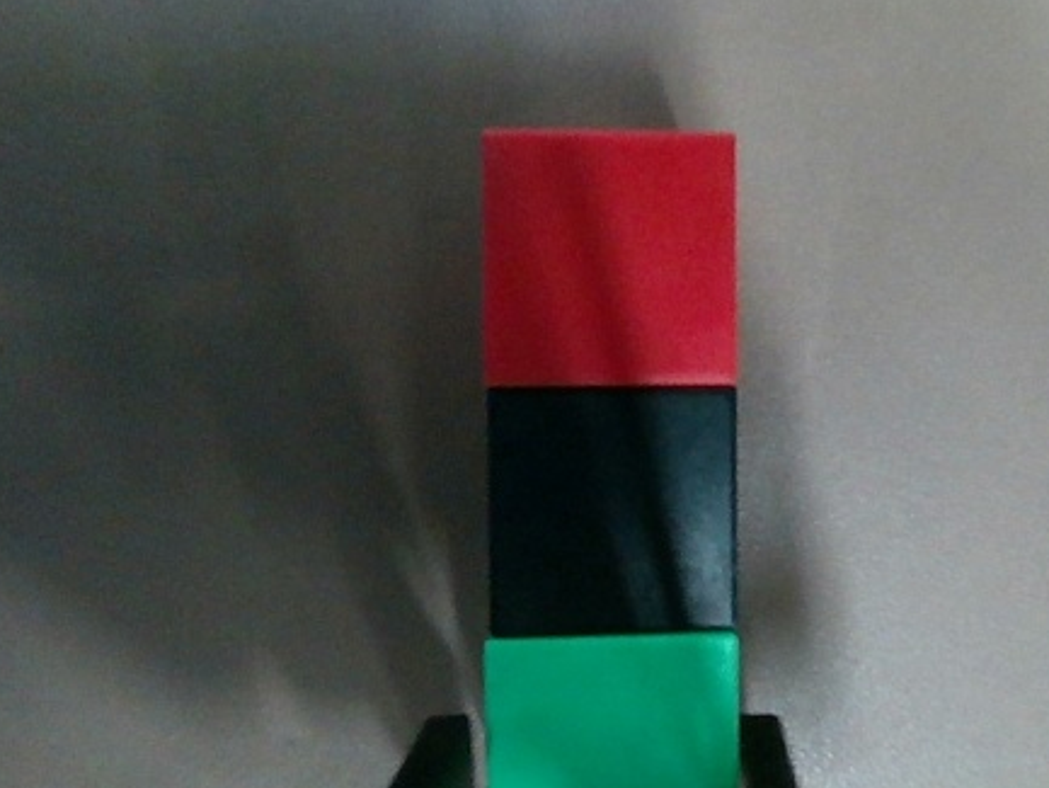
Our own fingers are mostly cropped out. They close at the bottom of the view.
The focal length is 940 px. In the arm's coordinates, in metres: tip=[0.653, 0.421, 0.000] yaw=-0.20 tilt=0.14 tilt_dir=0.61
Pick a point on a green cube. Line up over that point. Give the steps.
Green cube: at (614, 762)
Going straight down, the gripper lands at: (603, 762)
Offset right in the picture: about 0.000 m
Offset up in the picture: about 0.013 m
Picture right, in the arm's axes = (cos(yaw), sin(yaw)) = (cos(-0.20), sin(-0.20)) = (0.980, -0.199)
Picture up, in the arm's axes = (-sin(yaw), cos(yaw)) = (0.199, 0.980)
Move = offset right * picture right + offset up * picture up = 0.000 * (0.980, -0.199) + 0.013 * (0.199, 0.980) = (0.003, 0.013) m
New position = tip + move = (0.653, 0.421) + (0.003, 0.013) = (0.656, 0.434) m
Length of the move = sqrt(0.003^2 + 0.013^2) = 0.013 m
Lined up before the move (within 0.02 m)? 0.013 < 0.02, so yes
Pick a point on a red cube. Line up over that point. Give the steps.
Red cube: at (614, 260)
Going straight down, the gripper lands at: (603, 762)
Offset right in the picture: about 0.001 m
Offset up in the picture: about 0.082 m
Picture right, in the arm's axes = (cos(yaw), sin(yaw)) = (cos(-0.20), sin(-0.20)) = (0.980, -0.199)
Picture up, in the arm's axes = (-sin(yaw), cos(yaw)) = (0.199, 0.980)
Move = offset right * picture right + offset up * picture up = 0.001 * (0.980, -0.199) + 0.082 * (0.199, 0.980) = (0.017, 0.080) m
New position = tip + move = (0.653, 0.421) + (0.017, 0.080) = (0.670, 0.501) m
Length of the move = sqrt(0.017^2 + 0.080^2) = 0.082 m
Lined up before the move (within 0.02 m)? 0.082 >= 0.02, so no
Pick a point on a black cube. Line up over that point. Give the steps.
Black cube: at (614, 512)
Going straight down, the gripper lands at: (603, 762)
Offset right in the picture: about 0.000 m
Offset up in the picture: about 0.048 m
Picture right, in the arm's axes = (cos(yaw), sin(yaw)) = (cos(-0.20), sin(-0.20)) = (0.980, -0.199)
Picture up, in the arm's axes = (-sin(yaw), cos(yaw)) = (0.199, 0.980)
Move = offset right * picture right + offset up * picture up = 0.000 * (0.980, -0.199) + 0.048 * (0.199, 0.980) = (0.010, 0.047) m
New position = tip + move = (0.653, 0.421) + (0.010, 0.047) = (0.663, 0.468) m
Length of the move = sqrt(0.010^2 + 0.047^2) = 0.048 m
Lined up before the move (within 0.02 m)? 0.048 >= 0.02, so no
